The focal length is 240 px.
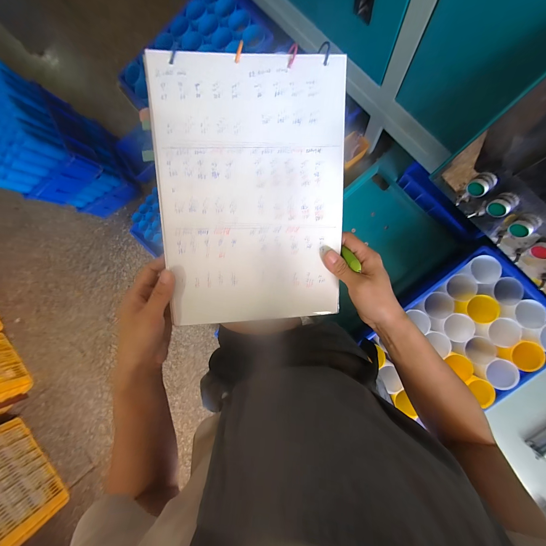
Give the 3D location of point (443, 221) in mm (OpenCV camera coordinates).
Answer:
(442, -134, 608)

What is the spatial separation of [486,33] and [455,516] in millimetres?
518

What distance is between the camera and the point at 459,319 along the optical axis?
1.805ft

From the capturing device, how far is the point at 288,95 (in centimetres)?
26.1

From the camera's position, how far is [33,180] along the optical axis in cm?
111.4

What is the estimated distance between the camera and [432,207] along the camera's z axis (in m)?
0.60

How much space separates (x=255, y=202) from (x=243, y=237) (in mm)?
42

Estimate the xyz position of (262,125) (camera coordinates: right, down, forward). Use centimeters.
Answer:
(-1.2, -16.5, 26.3)

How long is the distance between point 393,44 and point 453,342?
0.61 m

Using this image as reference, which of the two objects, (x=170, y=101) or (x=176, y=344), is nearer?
(x=170, y=101)

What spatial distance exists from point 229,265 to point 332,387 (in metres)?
0.20

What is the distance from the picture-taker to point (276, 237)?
28.2 cm

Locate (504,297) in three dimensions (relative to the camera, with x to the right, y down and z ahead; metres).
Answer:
(0.510, 0.054, 0.520)

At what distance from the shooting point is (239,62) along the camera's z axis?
251 millimetres

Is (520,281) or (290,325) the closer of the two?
(290,325)

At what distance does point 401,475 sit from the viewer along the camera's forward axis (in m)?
0.19

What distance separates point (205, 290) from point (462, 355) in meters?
0.58

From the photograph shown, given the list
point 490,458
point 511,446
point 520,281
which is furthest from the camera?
point 511,446

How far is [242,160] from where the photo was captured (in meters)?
0.27

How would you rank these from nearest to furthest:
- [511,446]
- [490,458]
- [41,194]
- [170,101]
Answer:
[170,101], [490,458], [511,446], [41,194]

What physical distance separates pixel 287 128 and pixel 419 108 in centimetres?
36.3

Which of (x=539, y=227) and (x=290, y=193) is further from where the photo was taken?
(x=539, y=227)

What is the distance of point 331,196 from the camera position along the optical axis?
0.921 ft
